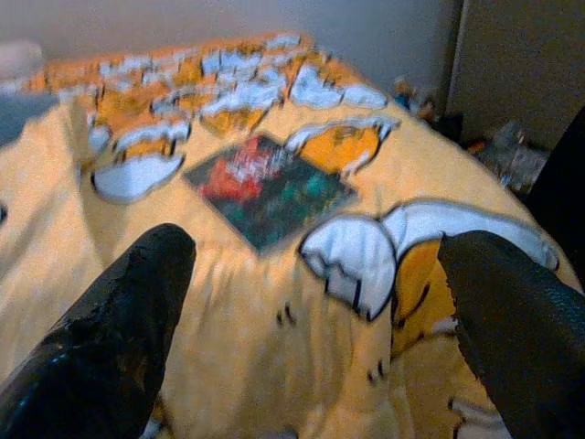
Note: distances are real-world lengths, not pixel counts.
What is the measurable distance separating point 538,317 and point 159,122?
0.707 metres

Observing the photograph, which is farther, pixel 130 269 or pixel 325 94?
pixel 325 94

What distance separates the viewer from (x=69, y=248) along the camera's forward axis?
33.1 centimetres

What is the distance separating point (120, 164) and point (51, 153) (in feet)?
0.451

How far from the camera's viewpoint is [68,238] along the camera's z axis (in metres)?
0.336

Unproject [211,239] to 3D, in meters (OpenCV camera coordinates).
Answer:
(-0.082, 0.023, 0.378)

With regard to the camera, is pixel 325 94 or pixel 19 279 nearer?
pixel 19 279

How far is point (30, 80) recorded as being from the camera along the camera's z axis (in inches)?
48.66

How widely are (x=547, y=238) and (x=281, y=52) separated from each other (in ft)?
2.819

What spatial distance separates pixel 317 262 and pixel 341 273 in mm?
25

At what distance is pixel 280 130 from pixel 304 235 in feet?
0.813

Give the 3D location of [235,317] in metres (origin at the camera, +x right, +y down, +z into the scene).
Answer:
(-0.053, 0.095, 0.348)

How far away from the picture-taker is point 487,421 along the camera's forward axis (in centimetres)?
44.5

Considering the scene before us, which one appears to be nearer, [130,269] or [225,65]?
[130,269]

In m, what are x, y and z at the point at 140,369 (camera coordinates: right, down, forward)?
(-0.027, 0.027, 0.066)

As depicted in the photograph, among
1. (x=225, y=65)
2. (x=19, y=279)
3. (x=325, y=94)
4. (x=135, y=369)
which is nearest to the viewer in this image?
(x=135, y=369)

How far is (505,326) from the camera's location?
75 millimetres

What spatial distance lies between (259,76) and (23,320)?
28.05 inches

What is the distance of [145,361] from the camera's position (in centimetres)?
6.7

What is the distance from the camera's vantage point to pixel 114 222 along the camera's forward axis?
0.398 m

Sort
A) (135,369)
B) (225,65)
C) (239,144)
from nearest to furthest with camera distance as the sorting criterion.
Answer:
(135,369)
(239,144)
(225,65)

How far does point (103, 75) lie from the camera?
1.134 metres

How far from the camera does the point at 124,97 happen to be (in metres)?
0.889
